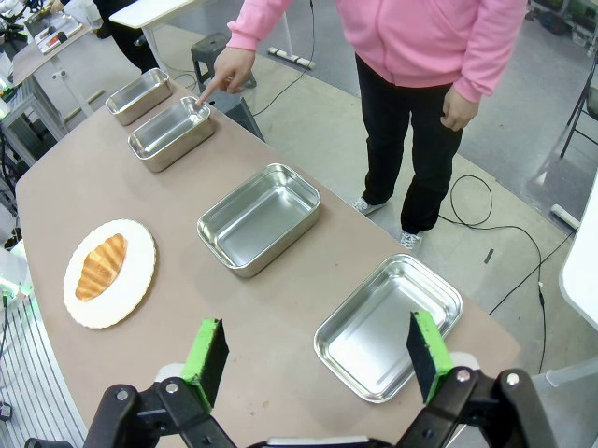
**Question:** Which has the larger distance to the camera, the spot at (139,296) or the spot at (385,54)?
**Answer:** the spot at (385,54)

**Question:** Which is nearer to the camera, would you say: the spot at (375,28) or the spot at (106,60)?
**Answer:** the spot at (375,28)

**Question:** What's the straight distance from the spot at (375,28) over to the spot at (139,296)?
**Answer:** 72.9 cm

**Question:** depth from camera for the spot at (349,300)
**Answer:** 42.4 cm

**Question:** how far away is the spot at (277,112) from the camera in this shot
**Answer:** 210.7 cm

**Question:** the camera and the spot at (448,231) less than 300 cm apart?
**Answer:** yes

